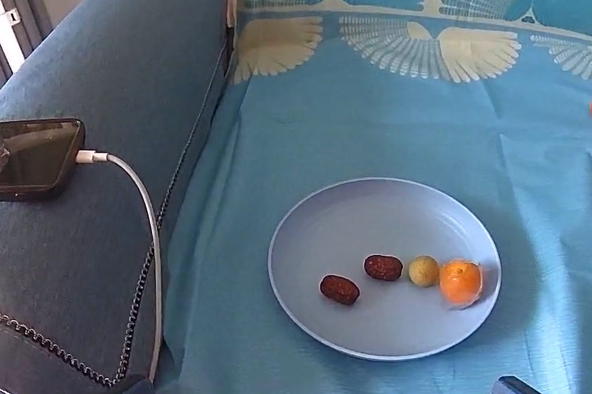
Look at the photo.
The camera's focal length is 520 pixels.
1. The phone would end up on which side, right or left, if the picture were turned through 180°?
right
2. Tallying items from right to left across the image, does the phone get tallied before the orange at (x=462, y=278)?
no
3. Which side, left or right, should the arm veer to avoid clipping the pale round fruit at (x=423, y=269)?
left
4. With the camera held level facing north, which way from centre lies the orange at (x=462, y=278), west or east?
east
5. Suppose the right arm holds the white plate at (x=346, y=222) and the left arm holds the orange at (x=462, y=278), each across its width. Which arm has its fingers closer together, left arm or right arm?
left arm
